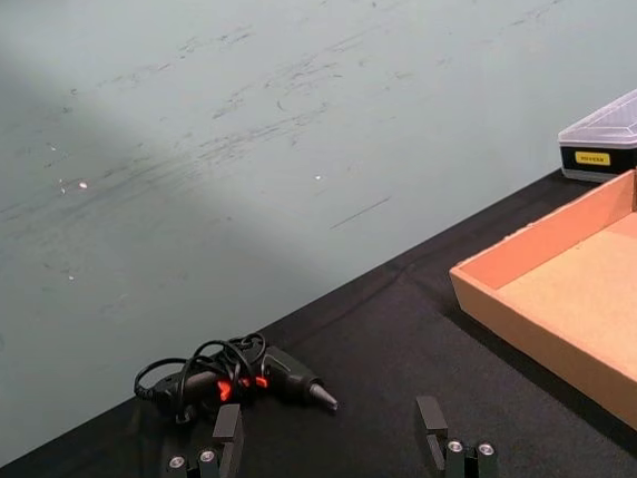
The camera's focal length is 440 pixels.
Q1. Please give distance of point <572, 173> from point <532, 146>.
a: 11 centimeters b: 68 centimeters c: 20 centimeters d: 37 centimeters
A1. d

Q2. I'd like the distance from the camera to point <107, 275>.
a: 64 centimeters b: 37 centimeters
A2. a

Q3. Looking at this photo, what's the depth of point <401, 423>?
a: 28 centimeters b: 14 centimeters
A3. a

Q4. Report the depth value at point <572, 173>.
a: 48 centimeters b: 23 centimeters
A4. a

